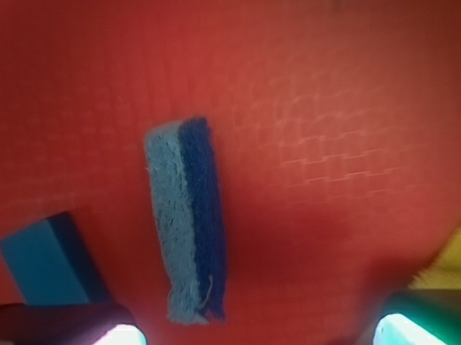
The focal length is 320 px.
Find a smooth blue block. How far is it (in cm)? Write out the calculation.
Position in the image: (48, 259)
Edges: (19, 287), (88, 254)
Apparent span = sqrt((88 - 19)^2 + (287 - 254)^2) = 76 px
Actual span ≈ 3.0 cm
Depth = focal length * actual span / apparent span = 320 * 3.0 / 76 = 12.6 cm
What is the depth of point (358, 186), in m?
0.128
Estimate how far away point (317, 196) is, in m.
0.129
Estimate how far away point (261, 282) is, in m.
0.134
